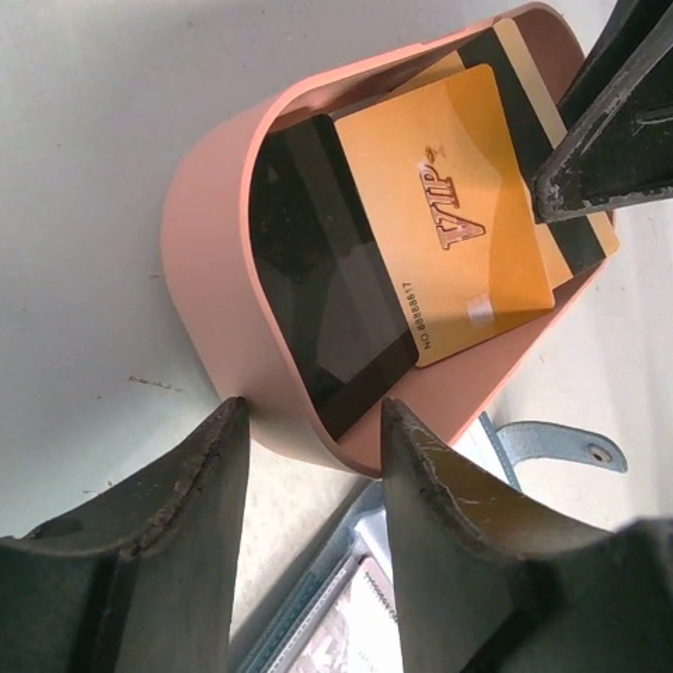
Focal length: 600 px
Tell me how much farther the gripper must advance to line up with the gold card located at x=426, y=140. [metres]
It's 0.087 m.
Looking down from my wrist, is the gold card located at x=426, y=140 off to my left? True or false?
false
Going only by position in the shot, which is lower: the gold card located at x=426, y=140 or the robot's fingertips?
In the shot, the robot's fingertips appear lower than the gold card located at x=426, y=140.
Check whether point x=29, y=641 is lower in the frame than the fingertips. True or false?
True.
